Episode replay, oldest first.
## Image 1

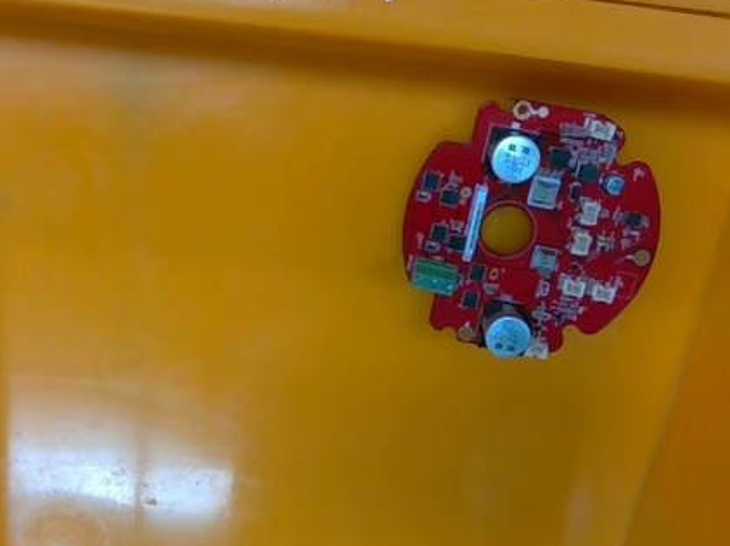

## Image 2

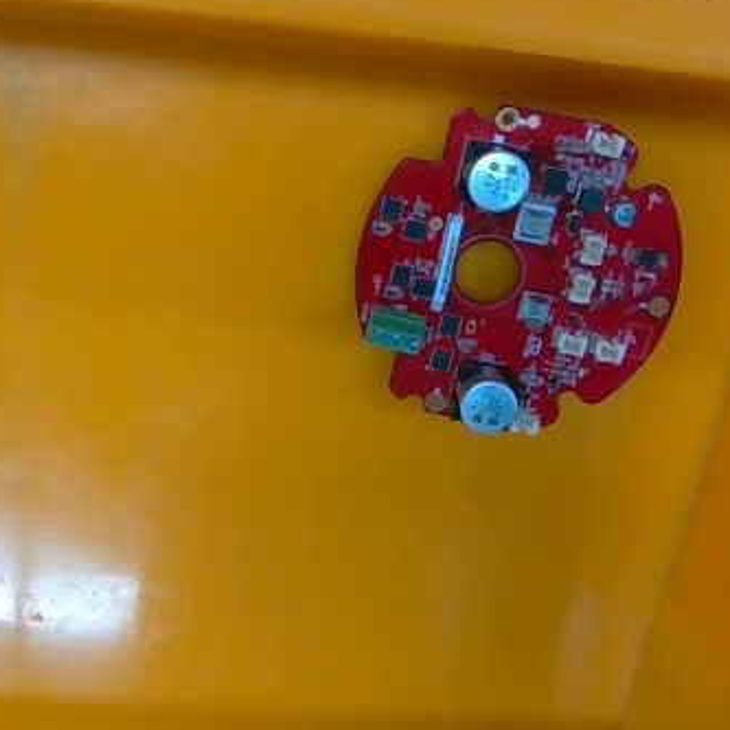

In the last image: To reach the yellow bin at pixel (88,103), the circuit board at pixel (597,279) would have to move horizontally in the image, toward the left.
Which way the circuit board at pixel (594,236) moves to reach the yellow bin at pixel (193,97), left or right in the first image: left.
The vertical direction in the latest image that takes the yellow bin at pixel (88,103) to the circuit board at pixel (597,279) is down.
